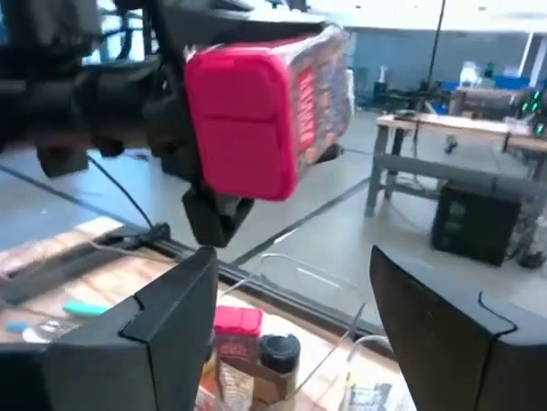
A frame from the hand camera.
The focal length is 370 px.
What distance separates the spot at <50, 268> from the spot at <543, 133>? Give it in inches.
about 121.1 inches
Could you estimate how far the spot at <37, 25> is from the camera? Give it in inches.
about 8.5 inches
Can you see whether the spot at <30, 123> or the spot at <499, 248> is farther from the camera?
the spot at <499, 248>
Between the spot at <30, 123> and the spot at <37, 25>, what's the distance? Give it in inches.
about 2.4 inches
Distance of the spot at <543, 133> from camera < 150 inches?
yes
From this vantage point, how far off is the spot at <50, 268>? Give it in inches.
about 25.6 inches
